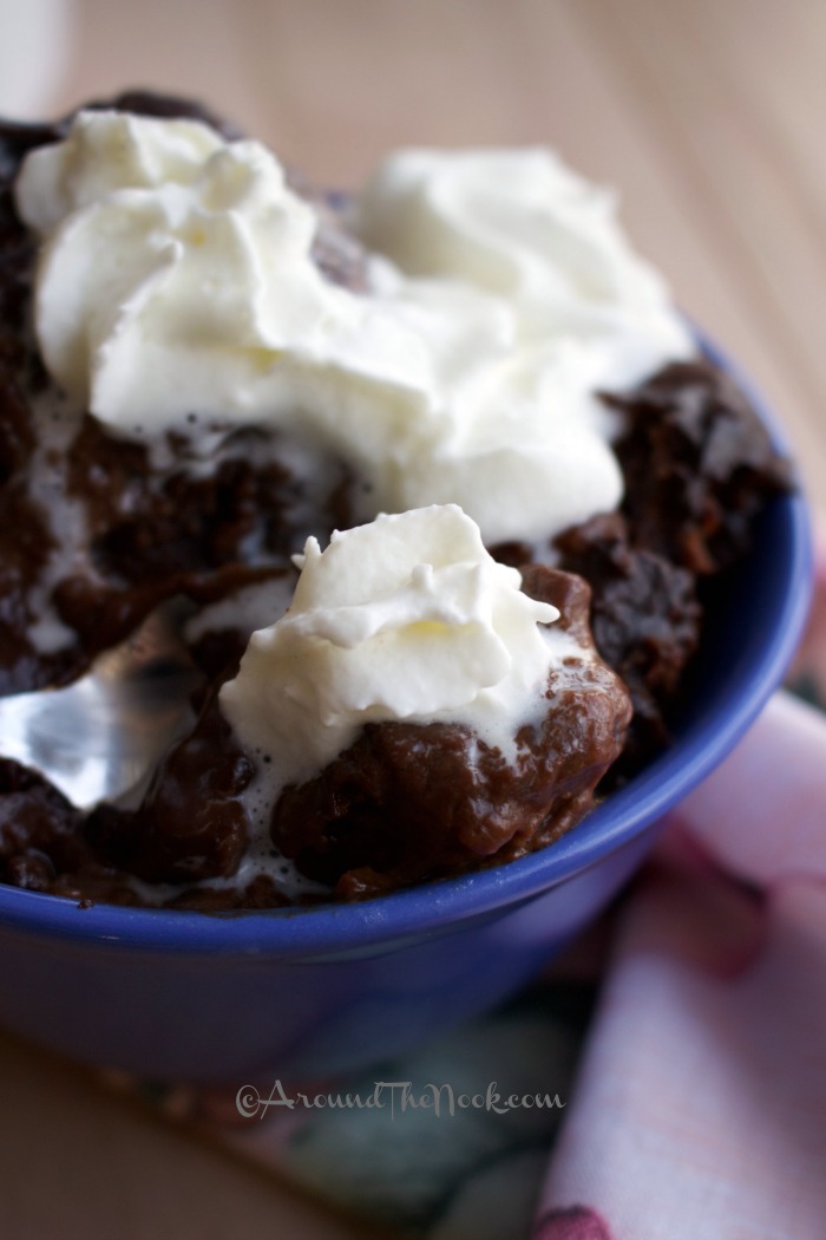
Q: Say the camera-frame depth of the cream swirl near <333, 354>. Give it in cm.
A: 19.0
